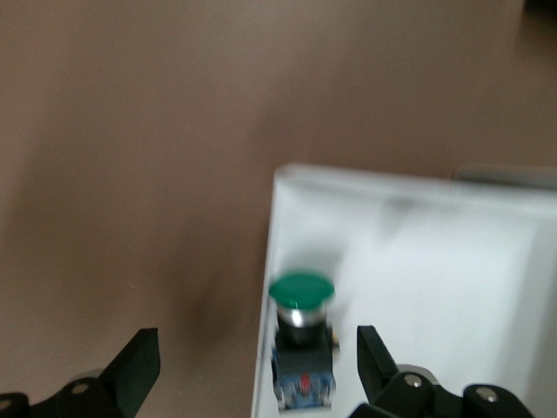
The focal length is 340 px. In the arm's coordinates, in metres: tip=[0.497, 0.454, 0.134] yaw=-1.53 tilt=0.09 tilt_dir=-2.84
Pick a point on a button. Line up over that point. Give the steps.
Button: pixel (302, 339)
Spot straight below the gripper: (262, 248)
Gap right in the image ≈ 0.029 m
Gap up in the image ≈ -0.054 m
Image right, in the arm's axes = (cos(yaw), sin(yaw)) = (cos(-1.53), sin(-1.53)) = (0.041, -0.999)
Image up, in the arm's axes = (-sin(yaw), cos(yaw)) = (0.999, 0.041)
Move = gap right × image right + gap up × image up = 0.029 × (0.041, -0.999) + (-0.054) × (0.999, 0.041) = (-0.053, -0.031) m
Goal = tip + move = (0.497, 0.454) + (-0.053, -0.031) = (0.444, 0.423) m
Length of the move = √((-0.053)² + (-0.031)²) = 0.061 m
Lined up before moving (within 0.02 m)? 0.061 ≥ 0.02, so no
